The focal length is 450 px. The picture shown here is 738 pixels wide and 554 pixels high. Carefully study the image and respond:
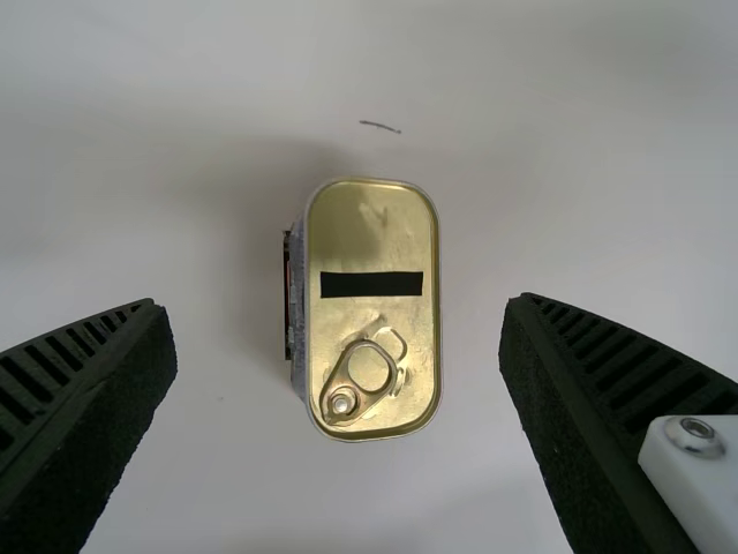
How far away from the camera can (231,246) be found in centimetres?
20.2

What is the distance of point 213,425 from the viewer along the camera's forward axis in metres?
0.194

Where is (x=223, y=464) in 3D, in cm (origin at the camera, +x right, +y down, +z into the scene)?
(-6.4, 8.5, 19.5)

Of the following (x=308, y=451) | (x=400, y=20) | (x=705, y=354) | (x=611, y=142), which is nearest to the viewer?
(x=308, y=451)

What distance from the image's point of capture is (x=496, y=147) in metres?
0.259

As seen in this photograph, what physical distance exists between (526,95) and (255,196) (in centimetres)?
17.5

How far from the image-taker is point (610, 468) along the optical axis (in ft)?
0.217

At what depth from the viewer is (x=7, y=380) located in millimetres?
81

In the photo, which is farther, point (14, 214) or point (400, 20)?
point (400, 20)

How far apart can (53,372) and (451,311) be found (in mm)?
189

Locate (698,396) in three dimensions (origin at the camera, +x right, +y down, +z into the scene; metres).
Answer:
(0.055, 0.021, 0.075)

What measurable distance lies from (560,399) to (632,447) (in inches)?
0.55

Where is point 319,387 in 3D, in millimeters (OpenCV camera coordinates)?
(-18, 42, 161)

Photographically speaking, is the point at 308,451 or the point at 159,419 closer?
the point at 159,419

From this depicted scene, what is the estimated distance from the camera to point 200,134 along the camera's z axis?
200mm

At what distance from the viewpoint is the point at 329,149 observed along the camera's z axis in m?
0.222

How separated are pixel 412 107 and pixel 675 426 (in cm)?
20.8

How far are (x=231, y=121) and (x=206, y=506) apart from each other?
0.170 meters

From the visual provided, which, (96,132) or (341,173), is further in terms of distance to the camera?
(341,173)

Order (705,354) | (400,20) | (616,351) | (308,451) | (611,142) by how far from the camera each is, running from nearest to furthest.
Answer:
(616,351), (308,451), (400,20), (611,142), (705,354)

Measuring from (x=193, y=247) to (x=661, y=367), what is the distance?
17.6cm

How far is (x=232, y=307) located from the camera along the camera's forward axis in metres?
0.201

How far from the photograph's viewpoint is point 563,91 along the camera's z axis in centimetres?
28.0
